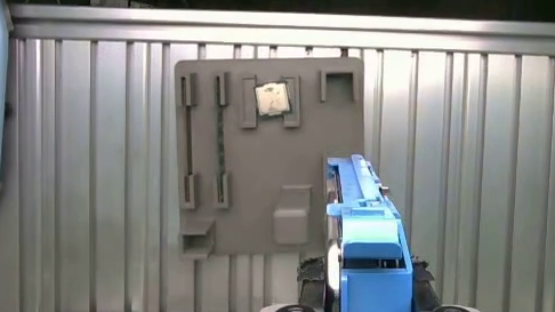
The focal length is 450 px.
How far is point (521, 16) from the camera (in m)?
1.335
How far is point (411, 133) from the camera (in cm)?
51.3
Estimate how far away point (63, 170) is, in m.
0.502
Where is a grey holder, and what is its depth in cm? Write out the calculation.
Location: (260, 124)
Edge pixels: (268, 60), (273, 252)
Apparent span = sqrt((273 - 268)^2 + (252 - 60)^2) = 192 px
True span: about 21.5 cm
Distance from the camera = focal length * true span / apparent span = 450 * 21.5 / 192 = 50.4 cm
